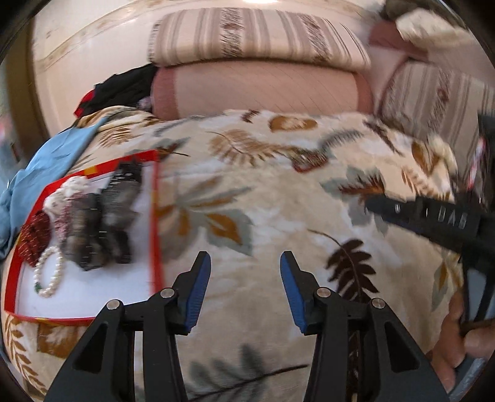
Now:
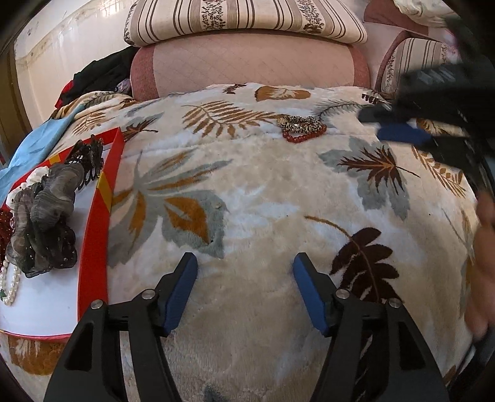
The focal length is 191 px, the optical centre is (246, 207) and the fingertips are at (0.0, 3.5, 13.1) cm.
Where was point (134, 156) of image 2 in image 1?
[172, 177]
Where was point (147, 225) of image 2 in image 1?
[192, 233]
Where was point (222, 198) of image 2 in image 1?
[249, 216]
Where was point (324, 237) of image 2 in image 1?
[321, 244]
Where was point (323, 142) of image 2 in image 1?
[324, 172]
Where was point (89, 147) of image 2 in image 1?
[135, 167]
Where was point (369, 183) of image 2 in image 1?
[358, 206]
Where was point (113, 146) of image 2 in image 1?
[153, 167]
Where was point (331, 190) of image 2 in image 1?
[328, 212]
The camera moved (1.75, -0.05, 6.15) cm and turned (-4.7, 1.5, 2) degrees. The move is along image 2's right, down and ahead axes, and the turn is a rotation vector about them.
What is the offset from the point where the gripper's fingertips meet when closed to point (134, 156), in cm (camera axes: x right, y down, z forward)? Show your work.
In image 1: (172, 177)
Lens distortion: too large to triangulate
Depth by eye ≈ 20.3 cm
Right of the camera ≈ -14.0 cm
Down from the camera ≈ -6.3 cm
Offset = (right, down, depth) - fingertips = (-14.0, -6.3, 20.3) - (0.0, 3.5, 13.1) = (-14.0, -9.8, 7.2) cm
Is that point where the fingertips would close? no
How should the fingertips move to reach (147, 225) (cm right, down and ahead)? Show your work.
In image 1: (192, 233)
Lens distortion: too large to triangulate
Depth by eye ≈ 13.9 cm
Right of the camera ≈ -8.0 cm
Down from the camera ≈ 1.5 cm
Offset = (right, down, depth) - fingertips = (-8.0, 1.5, 13.9) - (0.0, 3.5, 13.1) = (-8.0, -2.0, 0.8) cm
Is that point where the fingertips would close? no
